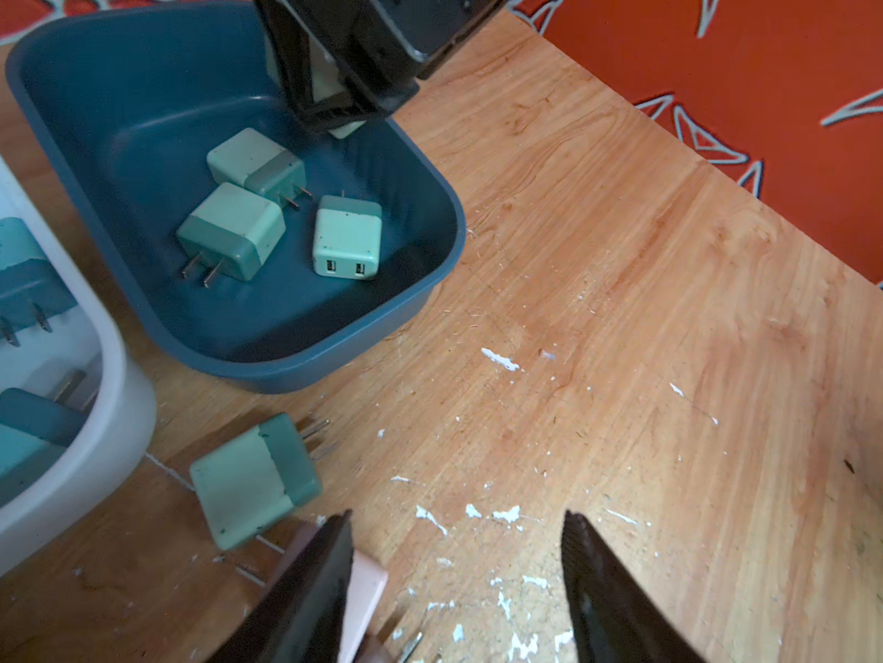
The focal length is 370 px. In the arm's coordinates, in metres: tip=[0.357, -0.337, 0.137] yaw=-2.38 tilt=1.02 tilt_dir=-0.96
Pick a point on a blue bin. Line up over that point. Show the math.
Blue bin: pixel (135, 86)
Spot straight below the gripper: (401, 542)
Gap right in the image ≈ -0.200 m
Gap up in the image ≈ 0.248 m
Image right, in the arm's axes = (cos(yaw), sin(yaw)) = (cos(-2.38), sin(-2.38)) = (-0.724, -0.690)
Image up, in the arm's axes = (-sin(yaw), cos(yaw)) = (0.690, -0.724)
Move = gap right × image right + gap up × image up = -0.200 × (-0.724, -0.690) + 0.248 × (0.690, -0.724) = (0.316, -0.042) m
Target = tip + move = (0.357, -0.337) + (0.316, -0.042) = (0.673, -0.379) m
Distance to move = √(0.316² + (-0.042)²) = 0.319 m
Lined up to begin with (within 0.02 m)? 0.319 ≥ 0.02, so no
